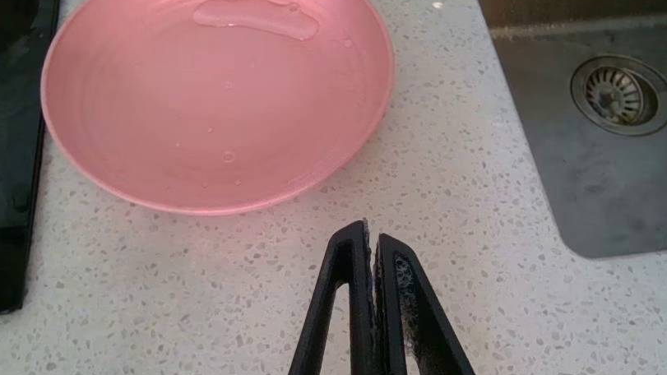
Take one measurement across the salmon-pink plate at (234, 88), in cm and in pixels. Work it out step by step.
Real size: about 20.2 cm
Opposite edges: (42, 88), (391, 88)
Size in pixels = 391 - 42 = 349 px
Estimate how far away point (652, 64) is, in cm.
62.3
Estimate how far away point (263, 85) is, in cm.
34.5
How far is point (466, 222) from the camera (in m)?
0.30
